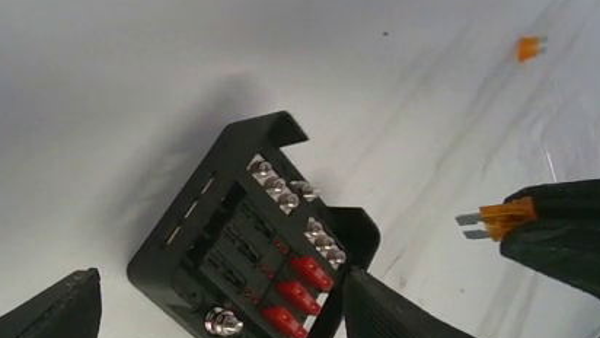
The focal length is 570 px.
Give me the side offset to the small red fuse at (306, 267), measured from the fingertips. Report lengths in cm. Positive means left.
Answer: -4.0
How far ahead of the fingertips, in the direction they point, is the small red fuse at (306, 267) in cm?
Answer: 4.8
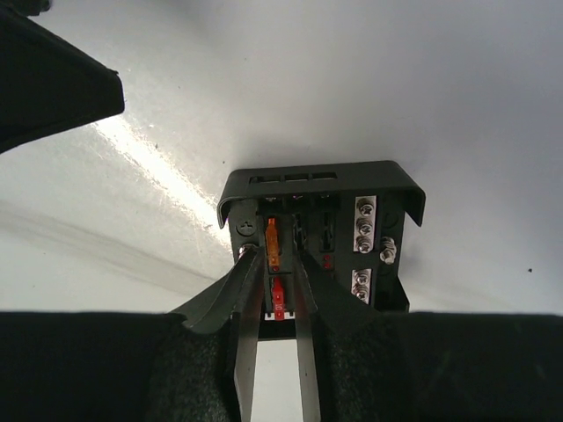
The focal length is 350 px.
How far ahead of the fingertips, in the direction they point, is the tiny orange plastic fuse at (273, 248) in cm?
Answer: 0.7
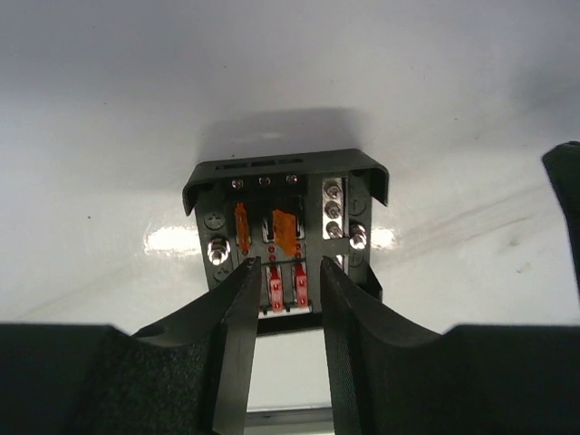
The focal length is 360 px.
How far ahead of the fingertips, in the direction they point, is the tiny orange plastic fuse at (283, 221) in cm?
Answer: 2.1
